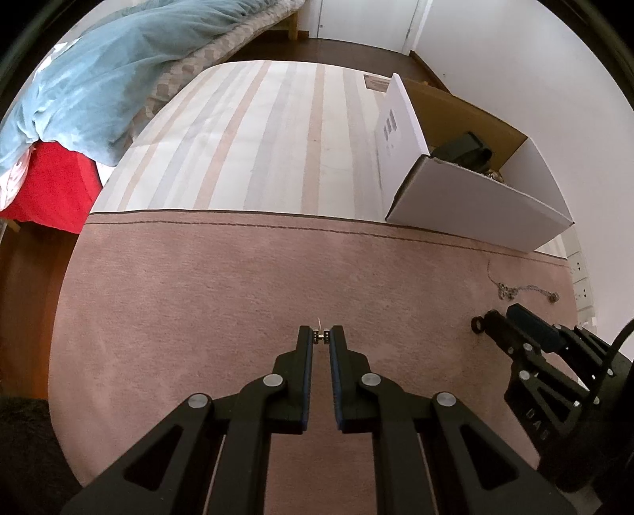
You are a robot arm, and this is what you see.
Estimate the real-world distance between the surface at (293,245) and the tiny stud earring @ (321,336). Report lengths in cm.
I'd say 6.4 centimeters.
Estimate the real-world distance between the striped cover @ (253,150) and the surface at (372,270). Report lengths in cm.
I'd say 14.3 centimeters.
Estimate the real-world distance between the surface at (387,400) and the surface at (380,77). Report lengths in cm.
I'd say 40.9 centimeters.
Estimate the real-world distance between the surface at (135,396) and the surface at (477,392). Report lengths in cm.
I'd say 23.9 centimeters.
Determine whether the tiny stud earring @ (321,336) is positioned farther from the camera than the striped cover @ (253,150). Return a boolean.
false
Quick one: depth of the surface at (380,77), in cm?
It's roughly 28.2 centimeters from the lens.
